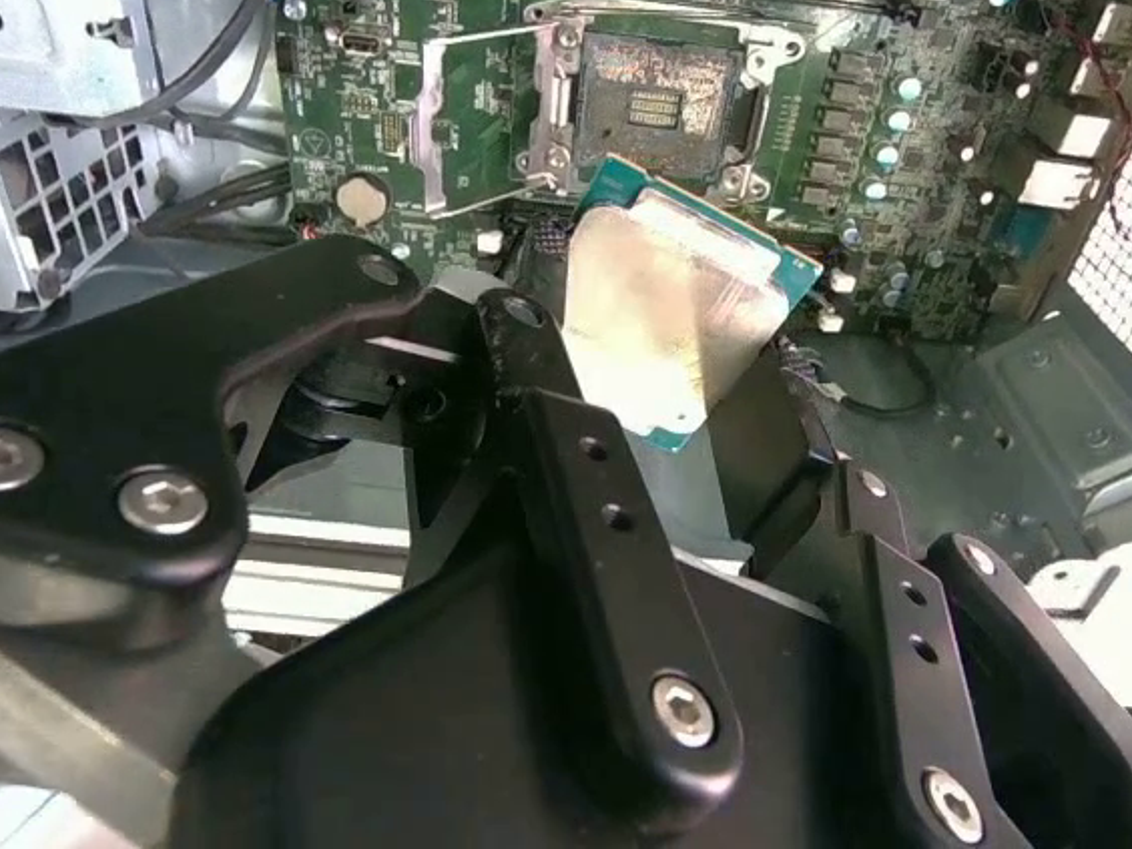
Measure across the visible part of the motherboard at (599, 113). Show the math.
Physical size ≈ 30.5 cm
Edge pixels: (286, 113), (1114, 113)
Size in pixels = 1114 − 286 = 828 px
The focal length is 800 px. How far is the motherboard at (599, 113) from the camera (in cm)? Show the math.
Distance from the camera = focal length × physical size ÷ size in pixels = 800 × 30.5 ÷ 828 = 29.5 cm
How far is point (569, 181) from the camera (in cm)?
32.0
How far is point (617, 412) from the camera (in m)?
0.160
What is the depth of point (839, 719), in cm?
7.8
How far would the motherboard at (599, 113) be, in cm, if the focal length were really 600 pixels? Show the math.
Distance from the camera = focal length × physical size ÷ size in pixels = 600 × 30.5 ÷ 828 = 22.1 cm
